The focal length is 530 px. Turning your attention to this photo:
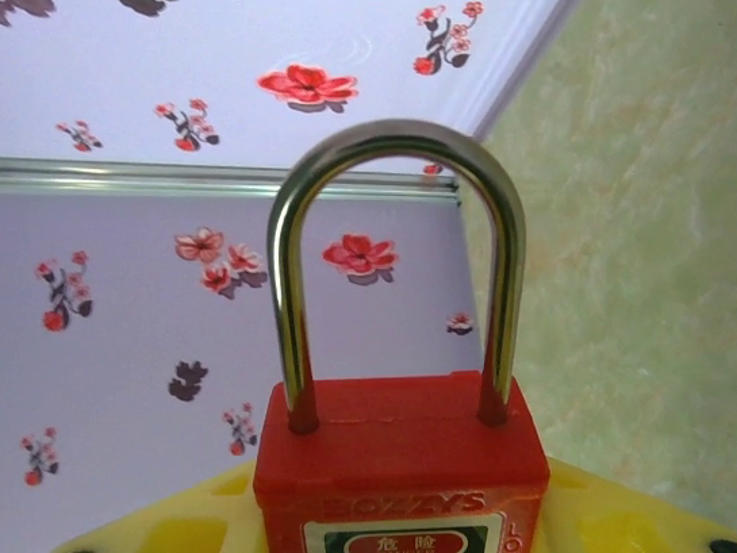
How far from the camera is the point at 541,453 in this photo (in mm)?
74

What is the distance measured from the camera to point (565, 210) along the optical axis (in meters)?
0.515

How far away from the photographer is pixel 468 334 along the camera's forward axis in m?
0.826

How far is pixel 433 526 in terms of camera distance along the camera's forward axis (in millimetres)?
74

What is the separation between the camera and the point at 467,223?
77.0 centimetres

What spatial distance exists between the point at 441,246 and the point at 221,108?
395 mm

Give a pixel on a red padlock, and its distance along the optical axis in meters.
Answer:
[400,479], 0.071 meters

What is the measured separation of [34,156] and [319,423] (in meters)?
0.831

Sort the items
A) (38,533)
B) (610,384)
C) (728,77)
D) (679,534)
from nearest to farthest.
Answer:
1. (679,534)
2. (728,77)
3. (610,384)
4. (38,533)

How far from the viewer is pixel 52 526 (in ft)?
2.135

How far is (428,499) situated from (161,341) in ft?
2.410

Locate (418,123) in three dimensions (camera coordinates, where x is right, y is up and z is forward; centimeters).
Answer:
(0.6, 1.9, 6.7)

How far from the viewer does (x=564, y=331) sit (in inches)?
20.37

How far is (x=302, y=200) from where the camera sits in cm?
7.1

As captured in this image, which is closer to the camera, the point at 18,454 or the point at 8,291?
the point at 18,454

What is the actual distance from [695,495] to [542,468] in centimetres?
37.3

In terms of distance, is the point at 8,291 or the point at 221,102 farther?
the point at 8,291

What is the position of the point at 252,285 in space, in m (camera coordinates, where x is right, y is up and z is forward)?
(-0.172, -0.014, 0.788)
